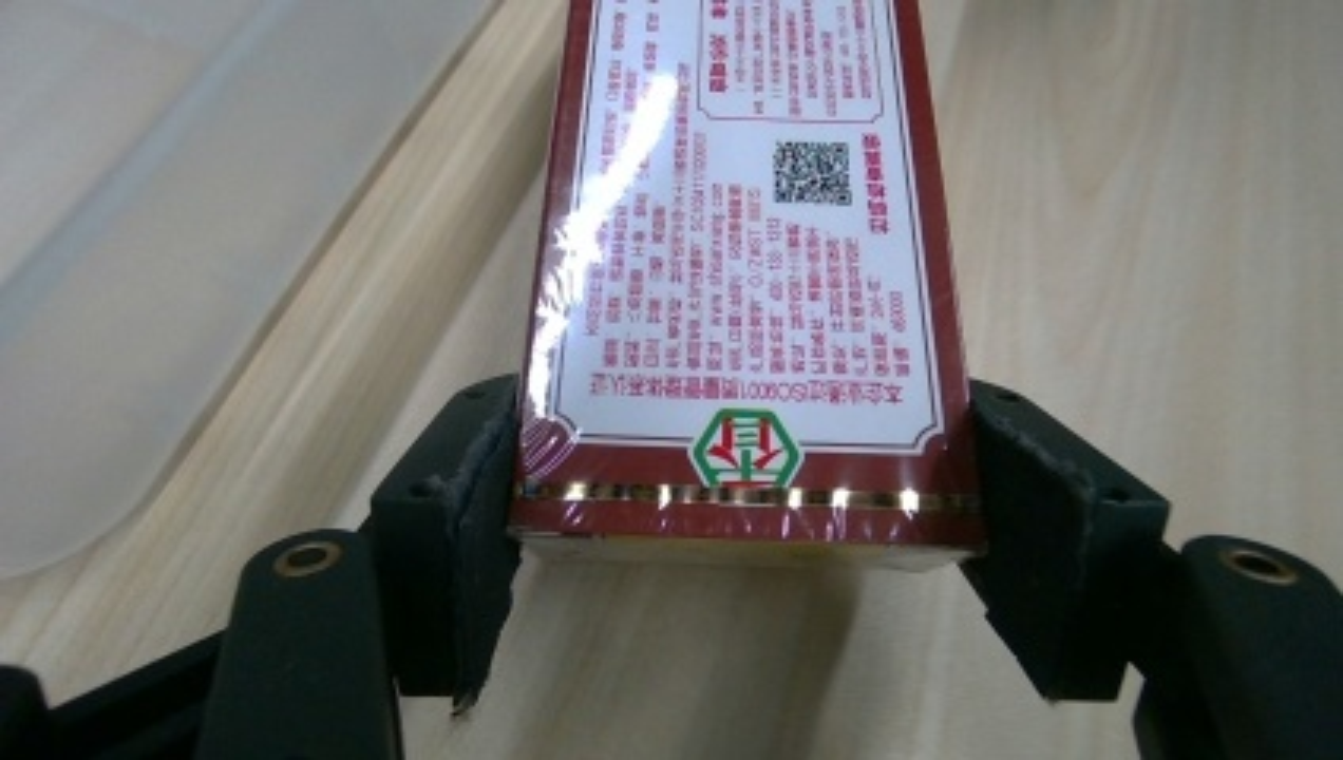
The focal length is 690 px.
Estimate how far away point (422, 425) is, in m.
0.126
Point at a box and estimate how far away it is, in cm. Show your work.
Location: (742, 403)
Edges: (540, 270), (951, 286)
Apparent size = √((951 − 540)² + (286 − 270)²) = 411 px
True size ≈ 5.0 cm
Distance = focal length × true size ÷ apparent size = 690 × 5.0 ÷ 411 = 8.4 cm
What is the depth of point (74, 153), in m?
0.142
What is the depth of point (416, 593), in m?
0.067
